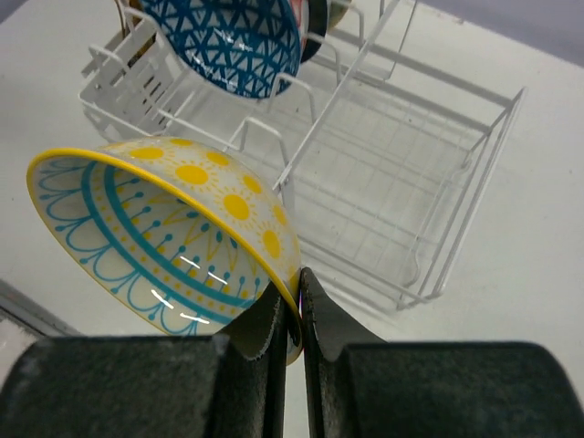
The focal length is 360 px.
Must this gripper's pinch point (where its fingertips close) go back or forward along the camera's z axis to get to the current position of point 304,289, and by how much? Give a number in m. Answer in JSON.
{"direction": "back", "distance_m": 0.031}

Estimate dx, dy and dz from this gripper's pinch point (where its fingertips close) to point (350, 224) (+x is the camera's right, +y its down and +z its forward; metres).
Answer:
(0.069, -0.018, 0.321)

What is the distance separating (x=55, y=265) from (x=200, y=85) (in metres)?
0.320

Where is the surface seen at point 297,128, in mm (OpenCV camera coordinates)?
(-3, -140, 520)

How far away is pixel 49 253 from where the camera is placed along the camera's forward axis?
456 mm

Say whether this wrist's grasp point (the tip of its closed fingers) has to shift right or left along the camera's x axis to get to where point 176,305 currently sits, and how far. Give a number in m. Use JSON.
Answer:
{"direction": "left", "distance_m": 0.061}

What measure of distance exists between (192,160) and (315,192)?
37.5 cm

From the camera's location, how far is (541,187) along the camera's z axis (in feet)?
1.605

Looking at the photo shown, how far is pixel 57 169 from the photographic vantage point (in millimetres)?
125

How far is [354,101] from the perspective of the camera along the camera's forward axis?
1.754 ft

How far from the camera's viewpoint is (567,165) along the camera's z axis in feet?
1.642

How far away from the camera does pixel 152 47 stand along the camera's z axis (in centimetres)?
41.6

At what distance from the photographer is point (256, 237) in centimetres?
11.1

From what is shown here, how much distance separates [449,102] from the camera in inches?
21.03

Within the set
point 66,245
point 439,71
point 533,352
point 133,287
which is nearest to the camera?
point 533,352

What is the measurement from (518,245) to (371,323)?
22.1 centimetres

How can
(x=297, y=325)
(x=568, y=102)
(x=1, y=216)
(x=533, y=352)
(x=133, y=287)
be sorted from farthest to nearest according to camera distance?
(x=568, y=102) > (x=1, y=216) > (x=133, y=287) > (x=297, y=325) > (x=533, y=352)

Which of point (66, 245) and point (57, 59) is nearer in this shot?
point (66, 245)

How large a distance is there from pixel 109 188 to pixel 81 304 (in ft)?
1.161

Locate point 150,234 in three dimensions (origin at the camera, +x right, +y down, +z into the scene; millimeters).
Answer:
(-74, 5, 176)

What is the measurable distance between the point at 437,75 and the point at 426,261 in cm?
22.7

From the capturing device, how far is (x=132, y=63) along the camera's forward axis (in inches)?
15.99

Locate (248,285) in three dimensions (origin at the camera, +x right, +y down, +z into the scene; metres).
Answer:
(-0.026, 0.031, 0.182)

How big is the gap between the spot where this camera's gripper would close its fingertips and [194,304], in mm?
66

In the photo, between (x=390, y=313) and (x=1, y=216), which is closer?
(x=390, y=313)

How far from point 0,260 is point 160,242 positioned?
0.416 meters

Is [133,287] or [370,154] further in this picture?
[370,154]
